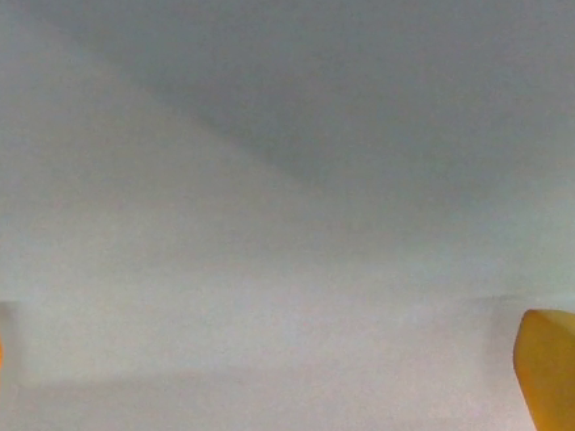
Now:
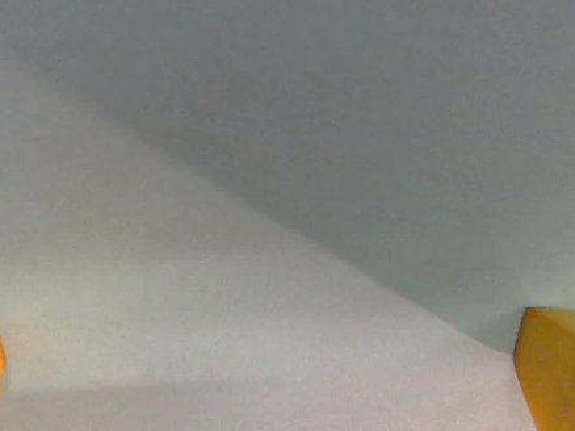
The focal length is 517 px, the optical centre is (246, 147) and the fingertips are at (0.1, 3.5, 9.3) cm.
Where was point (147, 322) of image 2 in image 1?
[147, 311]
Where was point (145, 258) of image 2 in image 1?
[147, 247]
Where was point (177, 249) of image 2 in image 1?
[179, 236]
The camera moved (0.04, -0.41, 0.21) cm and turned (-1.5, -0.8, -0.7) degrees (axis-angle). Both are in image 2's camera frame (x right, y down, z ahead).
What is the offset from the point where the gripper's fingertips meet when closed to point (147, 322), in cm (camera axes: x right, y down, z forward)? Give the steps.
Same point in image 1: (147, 311)
Lens distortion: small
Corrected for the turn = (147, 311) rotated by (1.5, 0.8, 0.7) degrees = (153, 295)
Shift in y = 295 - 322 = -27 px
Pixels from centre = 295 - 147 = 148 px
Depth = (focal length * move down - pixels from centre * move ahead) / shift = (517 * (-0.41) - 148 * 0.21) / (-27) = (-211.97 - 31.08) / (-27) = -243.05 / (-27) = 9.0 cm
Right of the camera = (x - centre x) * depth / focal length = (147 - 246) * 9.0 / 517 = -1.7 cm
Down from the camera = (y - centre y) * depth / focal length = (322 - 147) * 9.0 / 517 = 3.0 cm
From the fingertips = (right, down, depth) - fingertips = (-1.7, 3.0, 9.0) - (0.1, 3.5, 9.3) = (-1.8, -0.5, -0.3) cm
Between the fingers? yes
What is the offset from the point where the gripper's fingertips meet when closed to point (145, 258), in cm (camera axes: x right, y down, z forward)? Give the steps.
Same point in image 1: (147, 247)
Lens distortion: small
Corrected for the turn = (147, 247) rotated by (1.5, 0.8, 0.7) degrees = (154, 232)
Shift in y = 232 - 258 = -26 px
Pixels from centre = 232 - 147 = 85 px
Depth = (focal length * move down - pixels from centre * move ahead) / shift = (517 * (-0.41) - 85 * 0.21) / (-26) = (-211.97 - 17.85) / (-26) = -229.82 / (-26) = 8.8 cm
Right of the camera = (x - centre x) * depth / focal length = (145 - 246) * 8.8 / 517 = -1.7 cm
Down from the camera = (y - centre y) * depth / focal length = (258 - 147) * 8.8 / 517 = 1.9 cm
From the fingertips = (right, down, depth) - fingertips = (-1.7, 1.9, 8.8) - (0.1, 3.5, 9.3) = (-1.8, -1.6, -0.5) cm
Between the fingers? maybe
